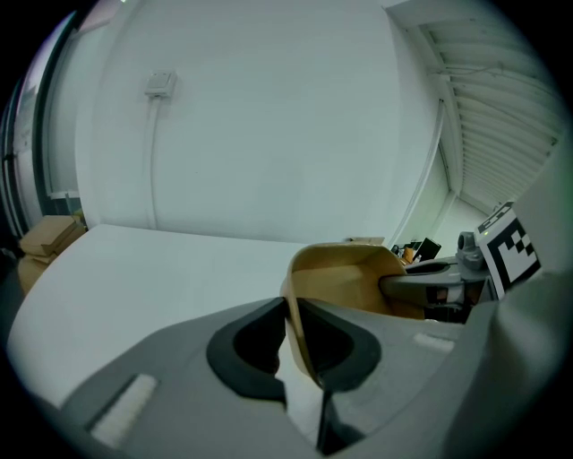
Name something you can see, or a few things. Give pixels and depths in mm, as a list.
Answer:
- thin tan wall [295,328]: 88 mm

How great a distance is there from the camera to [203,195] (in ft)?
1.40

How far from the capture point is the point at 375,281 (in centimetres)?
15.9

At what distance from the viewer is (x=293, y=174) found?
517 millimetres

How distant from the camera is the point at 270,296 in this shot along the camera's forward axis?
307mm

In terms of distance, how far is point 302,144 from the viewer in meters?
0.47

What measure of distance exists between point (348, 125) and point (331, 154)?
16.1 centimetres

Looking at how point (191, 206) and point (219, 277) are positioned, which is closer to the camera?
point (219, 277)

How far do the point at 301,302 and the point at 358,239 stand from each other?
3.178ft

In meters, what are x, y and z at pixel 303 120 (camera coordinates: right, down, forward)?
(0.057, -0.407, 0.415)

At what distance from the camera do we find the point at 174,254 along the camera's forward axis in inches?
12.63

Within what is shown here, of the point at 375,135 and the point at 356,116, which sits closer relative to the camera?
the point at 356,116

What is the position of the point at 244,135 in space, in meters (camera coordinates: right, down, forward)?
(-0.141, -0.314, 0.381)

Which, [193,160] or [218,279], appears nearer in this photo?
[218,279]

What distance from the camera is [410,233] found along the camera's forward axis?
77.50 inches

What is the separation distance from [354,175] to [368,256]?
0.62 m

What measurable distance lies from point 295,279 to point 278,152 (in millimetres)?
463

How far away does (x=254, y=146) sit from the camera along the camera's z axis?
41.2 cm
